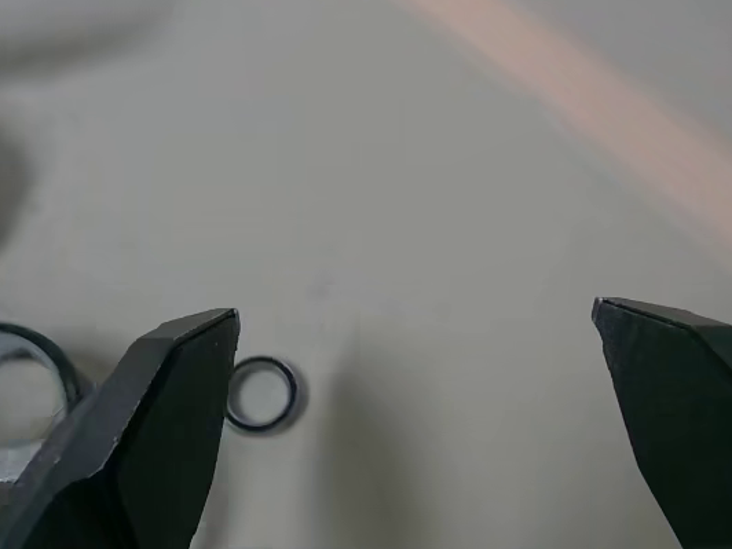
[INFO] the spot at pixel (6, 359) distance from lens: 0.131 m.
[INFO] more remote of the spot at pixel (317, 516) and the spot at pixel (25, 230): The spot at pixel (25, 230).
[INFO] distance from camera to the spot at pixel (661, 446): 0.084 m.
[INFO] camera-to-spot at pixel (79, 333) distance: 0.140 m.
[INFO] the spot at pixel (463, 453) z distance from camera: 0.133 m.
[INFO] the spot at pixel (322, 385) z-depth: 0.139 m.
